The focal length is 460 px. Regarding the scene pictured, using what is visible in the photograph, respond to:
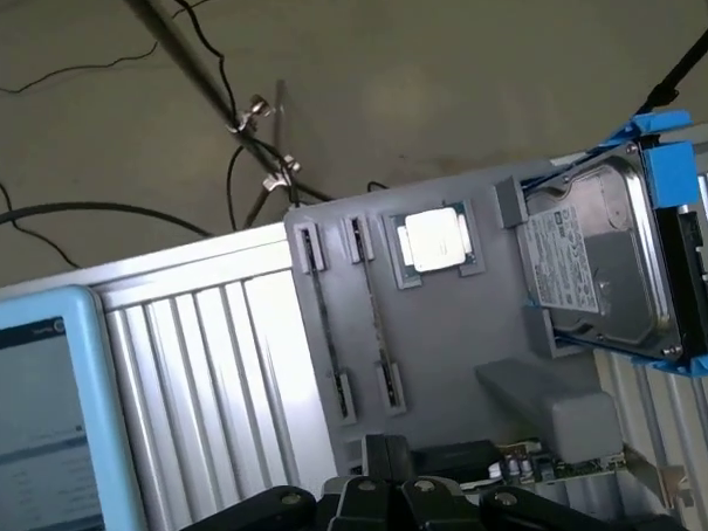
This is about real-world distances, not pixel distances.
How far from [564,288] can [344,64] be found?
1.09m

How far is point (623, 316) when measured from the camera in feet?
0.75

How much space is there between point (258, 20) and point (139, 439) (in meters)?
1.18

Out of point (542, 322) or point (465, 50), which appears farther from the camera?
point (465, 50)

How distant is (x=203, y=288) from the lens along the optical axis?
1.156 feet

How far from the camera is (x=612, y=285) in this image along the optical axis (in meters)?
0.23

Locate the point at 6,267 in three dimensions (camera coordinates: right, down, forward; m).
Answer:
(-0.918, 0.005, 1.189)

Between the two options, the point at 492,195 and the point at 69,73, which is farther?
the point at 69,73

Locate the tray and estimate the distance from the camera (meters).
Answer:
(441,340), 0.344 meters

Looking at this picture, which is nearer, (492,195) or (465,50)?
(492,195)

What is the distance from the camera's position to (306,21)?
1.22 metres

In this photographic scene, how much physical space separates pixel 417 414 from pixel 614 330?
15.7 centimetres

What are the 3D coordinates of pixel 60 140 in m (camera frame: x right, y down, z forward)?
(-0.785, -0.333, 1.213)

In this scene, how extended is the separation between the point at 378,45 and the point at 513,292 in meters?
1.06

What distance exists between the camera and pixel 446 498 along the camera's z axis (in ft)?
0.34

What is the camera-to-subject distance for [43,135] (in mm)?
1214

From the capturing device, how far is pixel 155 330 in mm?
350

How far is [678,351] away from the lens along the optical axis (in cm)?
19.9
